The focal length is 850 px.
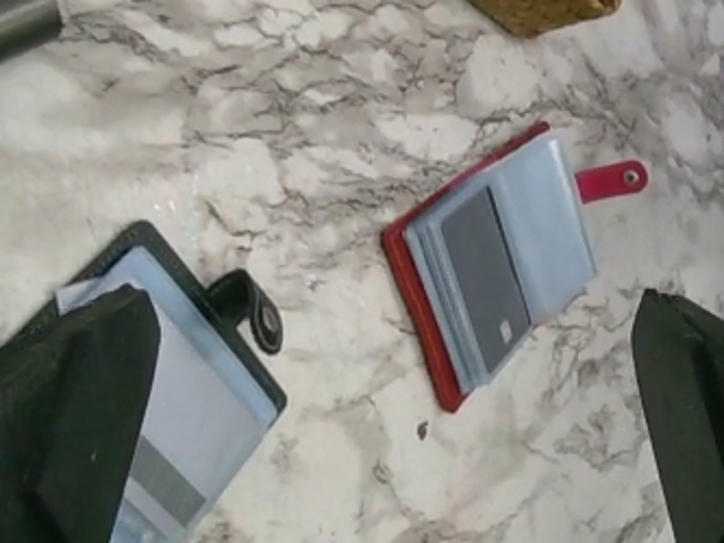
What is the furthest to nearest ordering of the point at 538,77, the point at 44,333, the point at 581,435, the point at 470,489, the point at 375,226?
the point at 581,435
the point at 538,77
the point at 470,489
the point at 375,226
the point at 44,333

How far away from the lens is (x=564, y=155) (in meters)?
0.493

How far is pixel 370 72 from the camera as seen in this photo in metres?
0.410

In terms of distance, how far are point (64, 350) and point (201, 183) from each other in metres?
0.230

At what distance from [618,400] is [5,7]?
17.68 inches

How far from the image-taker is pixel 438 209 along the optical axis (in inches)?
16.64

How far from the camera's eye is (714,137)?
68.6cm

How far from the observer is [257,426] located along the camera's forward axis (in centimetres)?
35.5

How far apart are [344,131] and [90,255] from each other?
0.446 feet

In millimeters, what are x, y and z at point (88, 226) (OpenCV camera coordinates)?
(-98, -16, 313)

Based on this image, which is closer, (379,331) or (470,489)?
(379,331)

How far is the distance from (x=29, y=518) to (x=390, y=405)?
0.313 metres

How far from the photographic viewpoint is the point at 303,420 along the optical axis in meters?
0.383

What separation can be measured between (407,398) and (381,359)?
27 mm

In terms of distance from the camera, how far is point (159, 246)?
329mm

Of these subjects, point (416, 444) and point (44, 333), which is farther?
point (416, 444)

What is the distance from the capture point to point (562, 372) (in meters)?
0.524

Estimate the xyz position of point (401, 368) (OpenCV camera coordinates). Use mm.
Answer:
(20, 47, 426)

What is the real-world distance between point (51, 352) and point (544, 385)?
1.394 feet

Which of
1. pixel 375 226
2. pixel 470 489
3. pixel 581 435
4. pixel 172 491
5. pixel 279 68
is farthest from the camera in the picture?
pixel 581 435

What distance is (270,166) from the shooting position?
0.369 m

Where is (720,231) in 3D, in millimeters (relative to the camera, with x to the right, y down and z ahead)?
(301, -33, 693)

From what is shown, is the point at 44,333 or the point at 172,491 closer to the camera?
the point at 44,333
